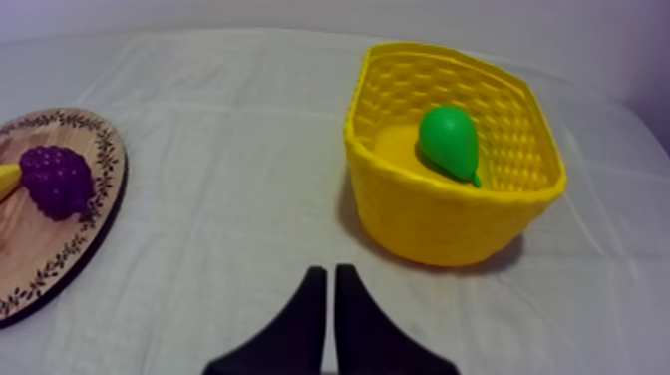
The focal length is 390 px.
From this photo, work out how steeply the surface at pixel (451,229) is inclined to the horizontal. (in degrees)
83 degrees
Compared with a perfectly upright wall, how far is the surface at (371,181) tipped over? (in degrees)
12 degrees
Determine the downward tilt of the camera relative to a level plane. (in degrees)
46 degrees
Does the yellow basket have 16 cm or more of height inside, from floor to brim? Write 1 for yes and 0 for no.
0
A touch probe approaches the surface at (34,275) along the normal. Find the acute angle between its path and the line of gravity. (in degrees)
9 degrees
